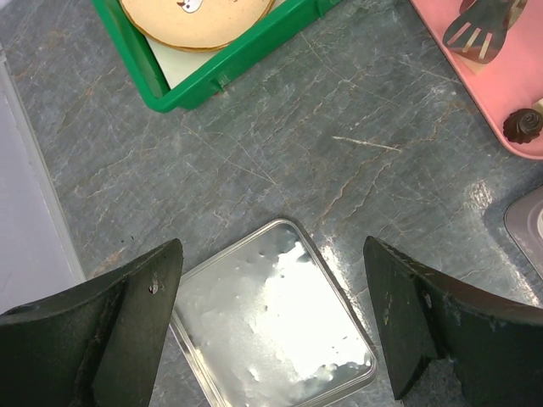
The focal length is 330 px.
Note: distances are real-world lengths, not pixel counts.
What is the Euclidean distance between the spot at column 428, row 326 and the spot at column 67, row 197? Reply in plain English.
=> The 3D distance between the spot at column 428, row 326 and the spot at column 67, row 197 comes to 461 mm.
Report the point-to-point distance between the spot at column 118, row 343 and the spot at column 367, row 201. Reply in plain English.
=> Measured in 3D, the distance from the spot at column 118, row 343 to the spot at column 367, row 201 is 275 mm.
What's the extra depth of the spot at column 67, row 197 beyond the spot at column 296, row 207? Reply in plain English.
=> The difference in camera distance, the spot at column 67, row 197 minus the spot at column 296, row 207, is 80 mm.
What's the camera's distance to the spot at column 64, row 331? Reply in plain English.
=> The camera sees the spot at column 64, row 331 at a depth of 67 mm.
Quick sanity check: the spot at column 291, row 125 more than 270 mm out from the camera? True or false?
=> true
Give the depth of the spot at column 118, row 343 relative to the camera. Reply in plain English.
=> The spot at column 118, row 343 appears at a camera distance of 89 mm.
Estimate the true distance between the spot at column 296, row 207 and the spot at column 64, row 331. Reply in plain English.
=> The straight-line distance between the spot at column 296, row 207 and the spot at column 64, row 331 is 287 mm.
